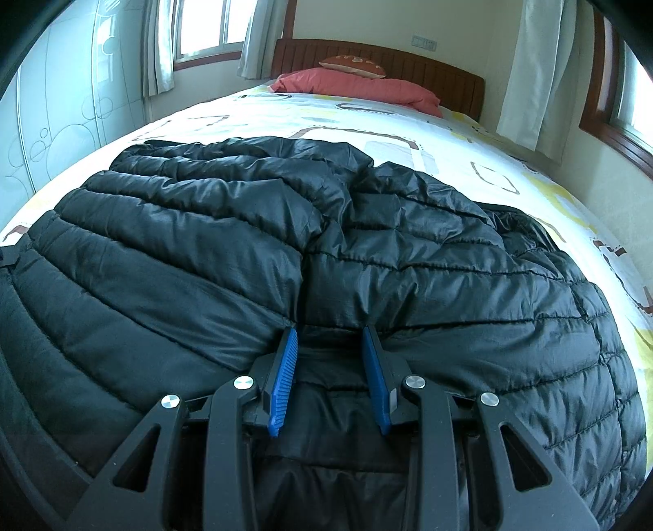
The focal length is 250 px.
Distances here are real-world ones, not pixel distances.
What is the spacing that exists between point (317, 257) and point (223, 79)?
6.835 feet

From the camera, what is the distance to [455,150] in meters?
0.48

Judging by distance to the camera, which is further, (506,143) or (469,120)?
(469,120)

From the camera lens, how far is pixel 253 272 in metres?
0.11

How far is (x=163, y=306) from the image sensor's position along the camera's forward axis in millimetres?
100

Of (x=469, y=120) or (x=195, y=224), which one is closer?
(x=195, y=224)

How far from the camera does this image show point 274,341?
10.7cm

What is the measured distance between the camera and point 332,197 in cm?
14.2

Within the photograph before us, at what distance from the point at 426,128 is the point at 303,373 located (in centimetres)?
78.1

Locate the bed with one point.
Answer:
(469, 135)

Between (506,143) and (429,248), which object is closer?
(429,248)

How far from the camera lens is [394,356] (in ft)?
0.29

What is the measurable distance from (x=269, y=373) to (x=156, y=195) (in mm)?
129

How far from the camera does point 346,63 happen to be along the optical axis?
3.182ft

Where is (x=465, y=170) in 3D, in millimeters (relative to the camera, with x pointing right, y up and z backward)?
(255, 197, -388)

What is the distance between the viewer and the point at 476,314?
0.11m

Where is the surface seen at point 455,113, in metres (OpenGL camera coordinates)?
(0.769, 0.978, -1.138)

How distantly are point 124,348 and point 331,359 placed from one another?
0.340 feet
